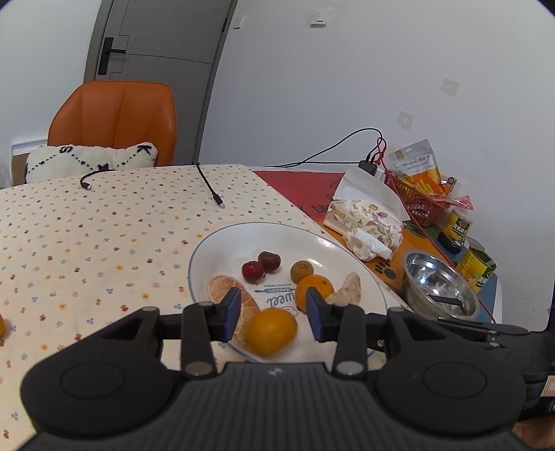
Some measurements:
### What is the depth value of point [112, 178]? [meters] Format: JSON
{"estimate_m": 0.403}

### Depth of point [241, 159] from the viewer? [meters] Format: JSON
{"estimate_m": 1.430}

### Please verify whether the lens is less than 0.29 meters from point [117, 185]. Format: JSON
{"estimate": false}

### Is point [293, 325] more than 0.08 meters from where the picture was taken? Format: JSON
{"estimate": true}

### What's the camera depth reading for point [259, 77]? [meters] Format: JSON
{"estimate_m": 1.218}

